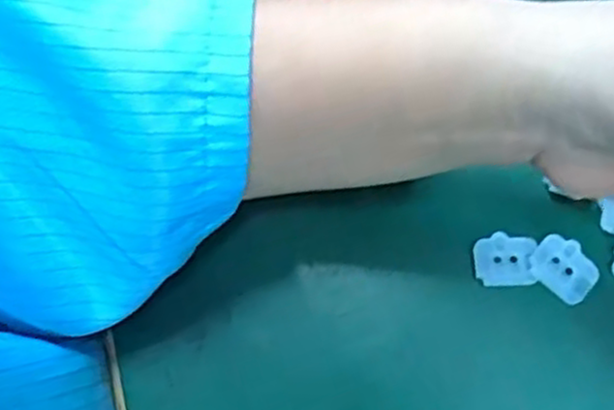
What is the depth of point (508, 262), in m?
0.25
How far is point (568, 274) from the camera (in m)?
0.25
